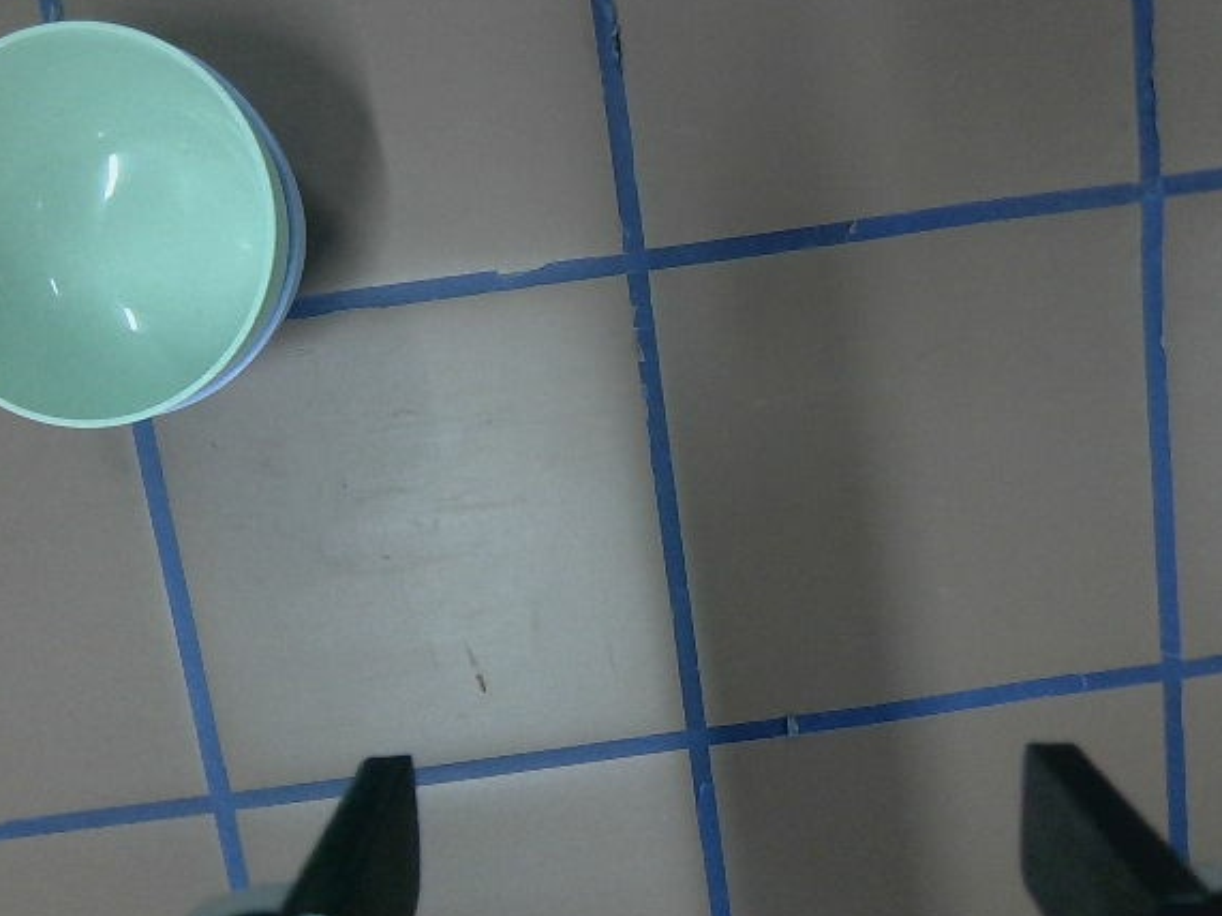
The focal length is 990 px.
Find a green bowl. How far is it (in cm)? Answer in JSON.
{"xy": [93, 223], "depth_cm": 43.7}
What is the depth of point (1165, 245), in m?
0.461
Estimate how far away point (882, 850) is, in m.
0.511
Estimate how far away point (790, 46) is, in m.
0.446
